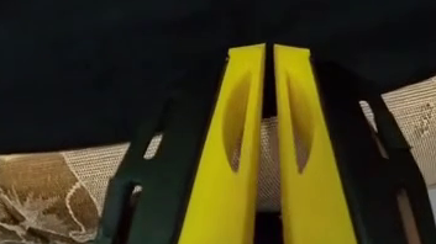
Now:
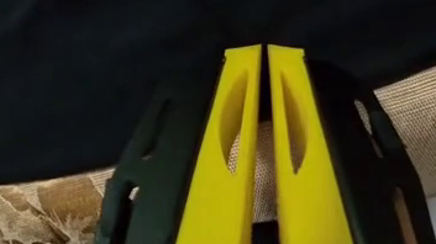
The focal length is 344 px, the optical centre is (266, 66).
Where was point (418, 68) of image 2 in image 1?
[412, 80]
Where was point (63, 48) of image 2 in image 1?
[45, 9]
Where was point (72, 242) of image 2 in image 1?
[27, 222]
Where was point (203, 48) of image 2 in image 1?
[209, 39]
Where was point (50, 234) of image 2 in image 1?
[2, 213]
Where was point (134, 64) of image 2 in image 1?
[130, 38]
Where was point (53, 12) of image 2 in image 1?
out of view
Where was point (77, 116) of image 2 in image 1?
[55, 86]
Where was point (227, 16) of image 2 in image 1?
[241, 10]
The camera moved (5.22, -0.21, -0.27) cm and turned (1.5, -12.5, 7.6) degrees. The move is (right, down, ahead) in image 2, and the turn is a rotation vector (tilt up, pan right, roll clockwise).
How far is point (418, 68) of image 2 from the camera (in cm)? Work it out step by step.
In image 1: (412, 80)
Lens distortion: too large to triangulate
Estimated depth ~ 20.0 cm
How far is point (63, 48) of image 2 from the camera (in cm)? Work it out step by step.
In image 1: (45, 9)
Lens distortion: too large to triangulate
Estimated depth ~ 25.5 cm
